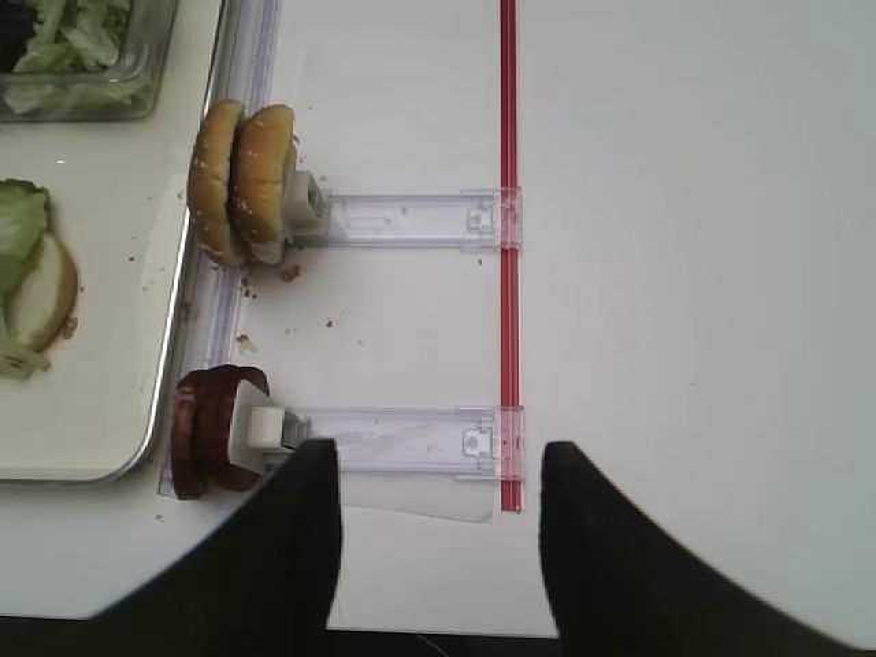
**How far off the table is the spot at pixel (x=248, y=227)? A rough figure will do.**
7 centimetres

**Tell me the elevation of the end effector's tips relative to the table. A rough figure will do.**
24 centimetres

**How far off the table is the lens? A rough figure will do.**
36 centimetres

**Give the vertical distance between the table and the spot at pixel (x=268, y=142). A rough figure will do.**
9 centimetres

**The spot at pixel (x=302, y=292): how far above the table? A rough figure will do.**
0 centimetres

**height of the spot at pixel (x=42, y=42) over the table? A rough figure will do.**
3 centimetres

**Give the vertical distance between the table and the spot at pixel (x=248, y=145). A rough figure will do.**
9 centimetres

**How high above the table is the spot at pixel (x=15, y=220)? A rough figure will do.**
3 centimetres

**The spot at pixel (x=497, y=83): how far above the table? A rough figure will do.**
0 centimetres

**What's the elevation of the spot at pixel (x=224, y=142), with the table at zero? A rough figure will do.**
9 centimetres

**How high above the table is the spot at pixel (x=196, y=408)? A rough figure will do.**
6 centimetres

